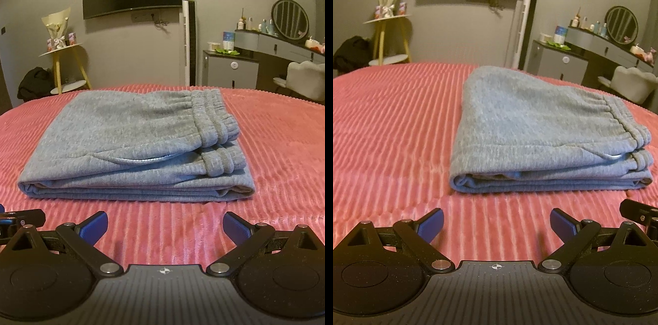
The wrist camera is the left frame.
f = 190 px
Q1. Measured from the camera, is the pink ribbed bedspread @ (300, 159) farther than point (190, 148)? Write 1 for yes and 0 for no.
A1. 1

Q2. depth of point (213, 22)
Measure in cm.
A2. Somewhere near 134.0 cm.

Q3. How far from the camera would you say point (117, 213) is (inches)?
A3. 8.8 in, roughly.

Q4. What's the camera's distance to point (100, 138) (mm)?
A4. Approximately 281 mm.

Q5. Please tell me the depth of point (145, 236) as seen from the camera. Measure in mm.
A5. About 199 mm.

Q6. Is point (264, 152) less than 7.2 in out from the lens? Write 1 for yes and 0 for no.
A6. 0

